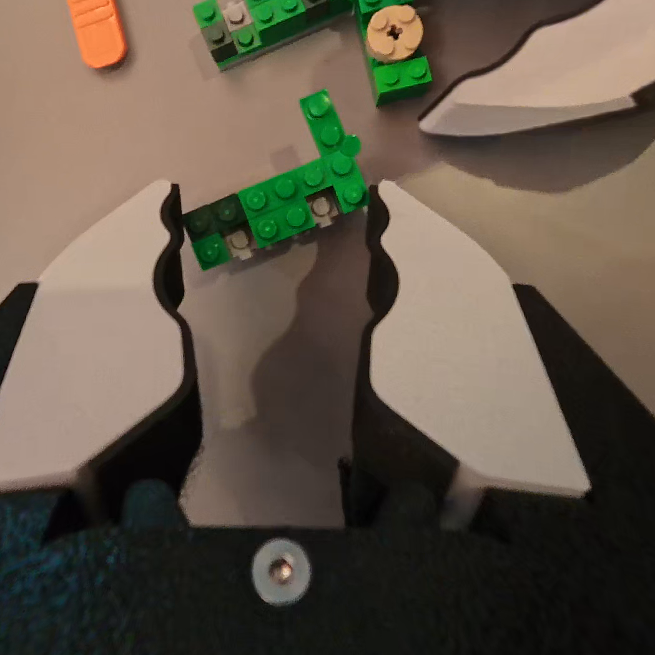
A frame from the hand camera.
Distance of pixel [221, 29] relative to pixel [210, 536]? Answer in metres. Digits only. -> 0.137
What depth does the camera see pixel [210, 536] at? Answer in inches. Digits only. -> 2.3
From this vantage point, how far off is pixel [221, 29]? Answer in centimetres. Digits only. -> 13.4
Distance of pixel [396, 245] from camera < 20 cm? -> Yes
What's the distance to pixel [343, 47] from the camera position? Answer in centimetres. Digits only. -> 15.1
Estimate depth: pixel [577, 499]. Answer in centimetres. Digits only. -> 7.0
